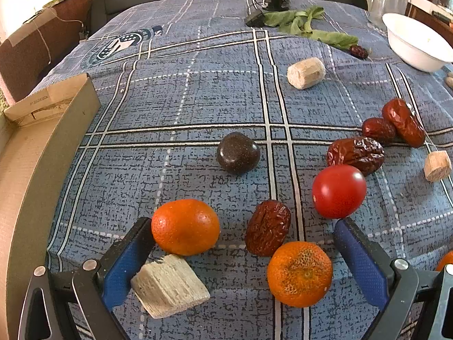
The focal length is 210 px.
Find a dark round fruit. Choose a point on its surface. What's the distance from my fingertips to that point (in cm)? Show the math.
Where the fingertips would meet: at (245, 212), depth ≈ 13.1 cm
Dark round fruit: at (238, 153), depth ≈ 12.5 cm
Forward = object depth − fingertip depth = 12.5 − 13.1 = -0.6 cm
Right of the fingertips ≈ -0.4 cm
Down from the fingertips ≈ -3.7 cm
Total distance = √(forward² + right² + down²) = √((-0.6)² + (-0.4)² + (-3.7)²) = 3.8 cm
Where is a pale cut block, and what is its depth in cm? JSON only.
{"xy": [167, 287], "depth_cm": 7.0}
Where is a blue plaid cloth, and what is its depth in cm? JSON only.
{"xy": [179, 71], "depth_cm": 19.7}
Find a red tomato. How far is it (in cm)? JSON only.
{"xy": [339, 190], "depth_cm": 9.9}
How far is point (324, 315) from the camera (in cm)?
8.0
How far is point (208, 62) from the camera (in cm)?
20.5
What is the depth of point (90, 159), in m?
0.138
